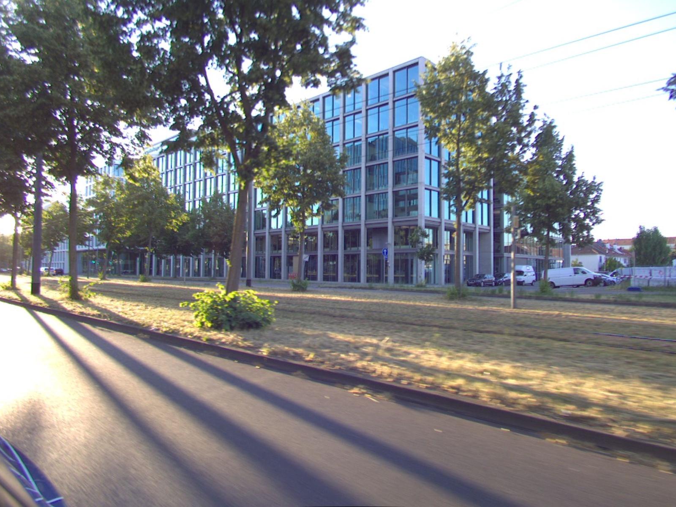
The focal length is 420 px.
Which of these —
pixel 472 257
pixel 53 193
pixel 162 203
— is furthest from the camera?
pixel 472 257

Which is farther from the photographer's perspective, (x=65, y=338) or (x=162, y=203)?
(x=162, y=203)

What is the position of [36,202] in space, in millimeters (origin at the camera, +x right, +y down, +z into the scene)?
(-15672, -2613, 22641)

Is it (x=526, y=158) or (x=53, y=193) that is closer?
(x=526, y=158)

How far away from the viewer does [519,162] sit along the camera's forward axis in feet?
54.0

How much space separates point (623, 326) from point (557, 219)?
59.1 ft

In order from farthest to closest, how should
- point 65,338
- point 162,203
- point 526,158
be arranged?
1. point 162,203
2. point 526,158
3. point 65,338

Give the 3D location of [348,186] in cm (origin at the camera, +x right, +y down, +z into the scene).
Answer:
(62, -351, 2282)

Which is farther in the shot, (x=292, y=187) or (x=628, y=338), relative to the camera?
(x=292, y=187)

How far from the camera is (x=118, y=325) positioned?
9742 millimetres

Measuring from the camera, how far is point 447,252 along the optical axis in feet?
171

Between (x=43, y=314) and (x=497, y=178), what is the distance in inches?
660

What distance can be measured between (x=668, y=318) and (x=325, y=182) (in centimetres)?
1542

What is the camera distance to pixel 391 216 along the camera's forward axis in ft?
159

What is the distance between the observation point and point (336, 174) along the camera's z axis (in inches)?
883

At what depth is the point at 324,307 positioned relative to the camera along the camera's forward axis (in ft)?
46.4

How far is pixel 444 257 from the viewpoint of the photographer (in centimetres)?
4344

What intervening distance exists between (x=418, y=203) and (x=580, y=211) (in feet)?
73.1

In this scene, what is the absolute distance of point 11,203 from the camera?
797 inches

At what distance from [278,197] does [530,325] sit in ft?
57.0

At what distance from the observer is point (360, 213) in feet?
169

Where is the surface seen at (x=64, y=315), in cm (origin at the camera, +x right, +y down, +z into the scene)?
(-769, 170, 1220)

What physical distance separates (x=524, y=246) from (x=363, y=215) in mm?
28587
